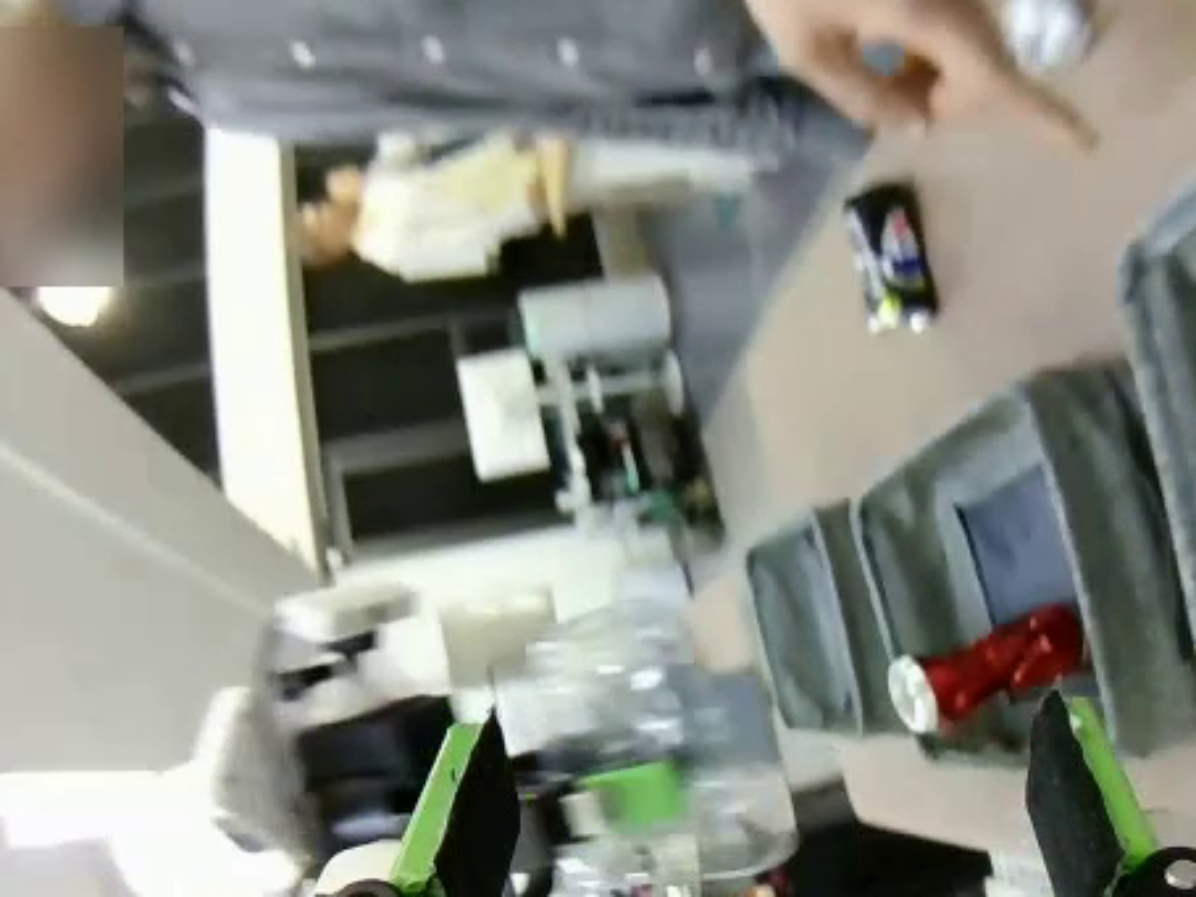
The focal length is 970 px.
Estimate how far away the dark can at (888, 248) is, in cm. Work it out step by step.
True size ≈ 11.2 cm
Opposite edges: (875, 185), (906, 327)
Apparent size = sqrt((906 - 875)^2 + (327 - 185)^2) = 145 px
Distance from the camera = focal length * true size / apparent size = 970 * 11.2 / 145 = 74.9 cm
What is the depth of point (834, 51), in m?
0.35
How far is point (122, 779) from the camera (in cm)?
253.3
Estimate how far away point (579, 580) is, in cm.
606.7
